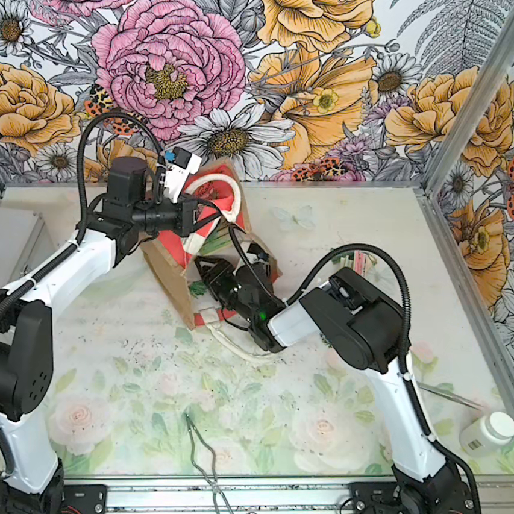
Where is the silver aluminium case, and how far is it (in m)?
(12, 242), 0.914 m
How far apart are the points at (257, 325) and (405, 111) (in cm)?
64.7
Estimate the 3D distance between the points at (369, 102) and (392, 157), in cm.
21.0
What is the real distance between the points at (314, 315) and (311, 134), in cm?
63.4
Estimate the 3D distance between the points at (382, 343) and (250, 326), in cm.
29.9
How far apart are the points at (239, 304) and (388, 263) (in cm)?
35.2
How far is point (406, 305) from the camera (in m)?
0.589
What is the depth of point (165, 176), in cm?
77.5
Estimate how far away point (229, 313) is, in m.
0.932
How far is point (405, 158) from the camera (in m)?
1.218
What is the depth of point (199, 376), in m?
0.905
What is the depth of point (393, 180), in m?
1.283
